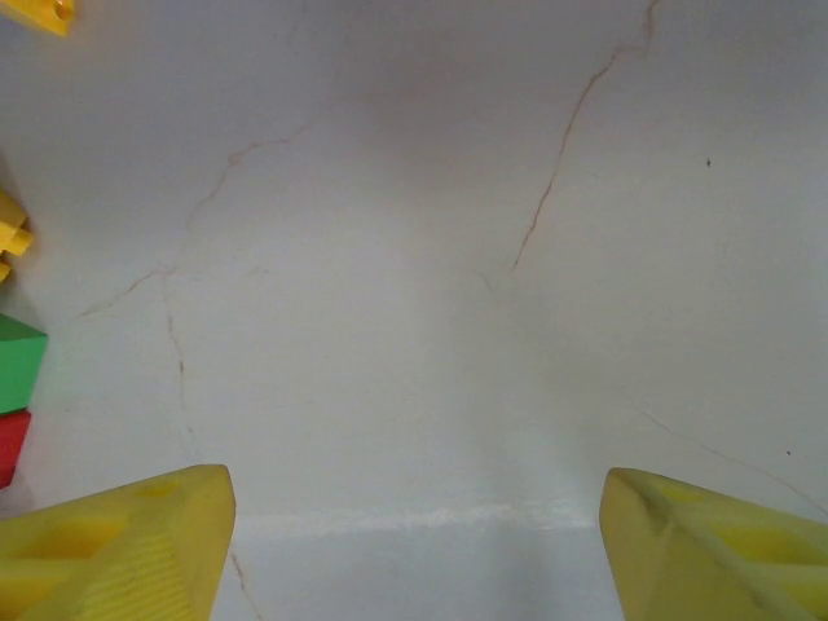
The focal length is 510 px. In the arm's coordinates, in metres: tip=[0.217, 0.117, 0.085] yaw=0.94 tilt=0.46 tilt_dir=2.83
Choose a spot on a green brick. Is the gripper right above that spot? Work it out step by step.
Green brick: pixel (21, 342)
Going straight down, the gripper lands at: (453, 407)
Gap right in the picture ≈ -0.154 m
Gap up in the picture ≈ 0.020 m
Picture right, in the arm's axes = (cos(yaw), sin(yaw)) = (cos(0.94), sin(0.94)) = (0.590, 0.808)
Picture up, in the arm's axes = (-sin(yaw), cos(yaw)) = (-0.808, 0.590)
Move = gap right × picture right + gap up × picture up = -0.154 × (0.590, 0.808) + 0.020 × (-0.808, 0.590) = (-0.107, -0.113) m
New position = tip + move = (0.217, 0.117) + (-0.107, -0.113) = (0.110, 0.004) m
Distance to move = √((-0.107)² + (-0.113)²) = 0.156 m
Lined up (within 0.02 m)? 0.156 ≥ 0.02, so no
